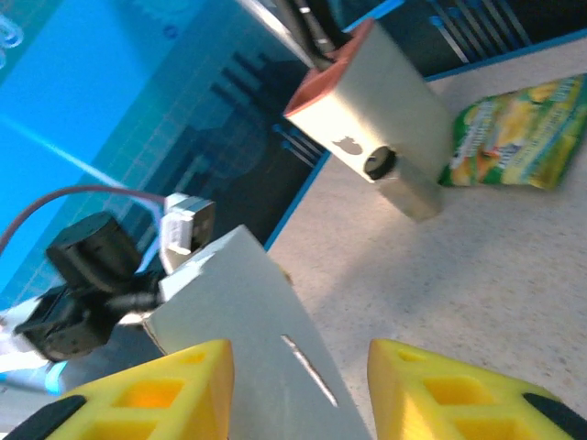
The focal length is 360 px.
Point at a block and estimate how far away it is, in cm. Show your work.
Location: (376, 110)
Edge pixels: (330, 69), (436, 179)
Span in pixels = sqrt((436 - 330)^2 + (179 - 69)^2) = 153 px
Real span ≈ 19.7 cm
Depth = focal length * real span / span in pixels = 360 * 19.7 / 153 = 46.4 cm
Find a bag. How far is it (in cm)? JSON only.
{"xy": [514, 137], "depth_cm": 37.1}
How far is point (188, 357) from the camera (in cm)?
8.0
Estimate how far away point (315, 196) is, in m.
0.78
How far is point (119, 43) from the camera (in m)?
0.71
